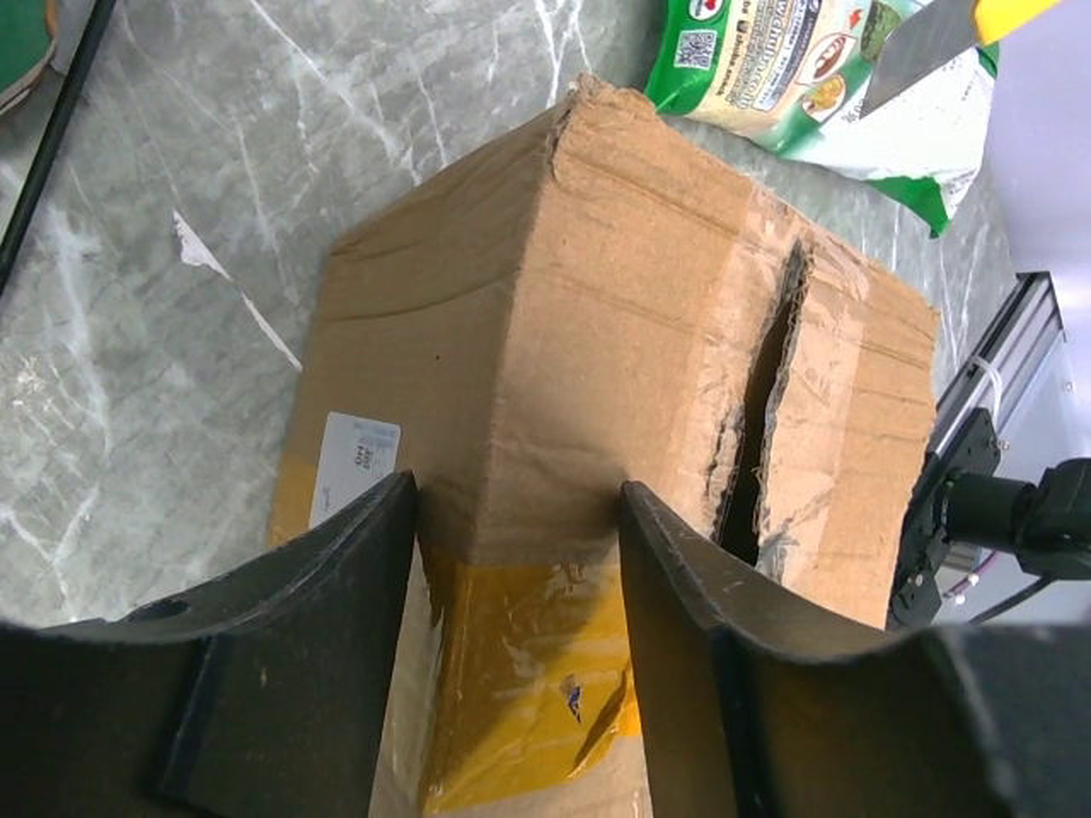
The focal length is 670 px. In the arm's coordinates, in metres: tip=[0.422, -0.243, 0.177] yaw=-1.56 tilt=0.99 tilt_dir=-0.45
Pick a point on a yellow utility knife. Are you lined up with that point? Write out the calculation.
Yellow utility knife: pixel (948, 26)
Where the gripper would land if lowered vertically: (516, 492)
Offset right in the picture ≈ 0.094 m
Offset up in the picture ≈ 0.112 m
Picture right, in the arm's axes = (cos(yaw), sin(yaw)) = (cos(-1.56), sin(-1.56)) = (0.011, -1.000)
Picture up, in the arm's axes = (-sin(yaw), cos(yaw)) = (1.000, 0.011)
Move = offset right × picture right + offset up × picture up = 0.094 × (0.011, -1.000) + 0.112 × (1.000, 0.011) = (0.113, -0.093) m
New position = tip + move = (0.422, -0.243) + (0.113, -0.093) = (0.535, -0.336) m
Distance to move = √(0.113² + (-0.093)²) = 0.146 m
Lined up (within 0.02 m)? 0.146 ≥ 0.02, so no
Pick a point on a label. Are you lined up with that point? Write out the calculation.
Label: pixel (358, 455)
Where the gripper would land if lowered vertically: (516, 492)
Offset right in the picture ≈ -0.018 m
Offset up in the picture ≈ 0.004 m
Picture right, in the arm's axes = (cos(yaw), sin(yaw)) = (cos(-1.56), sin(-1.56)) = (0.011, -1.000)
Picture up, in the arm's axes = (-sin(yaw), cos(yaw)) = (1.000, 0.011)
Move = offset right × picture right + offset up × picture up = -0.018 × (0.011, -1.000) + 0.004 × (1.000, 0.011) = (0.004, 0.018) m
New position = tip + move = (0.422, -0.243) + (0.004, 0.018) = (0.426, -0.225) m
Distance to move = √(0.004² + 0.018²) = 0.018 m
Lined up (within 0.02 m)? 0.018 < 0.02, so yes
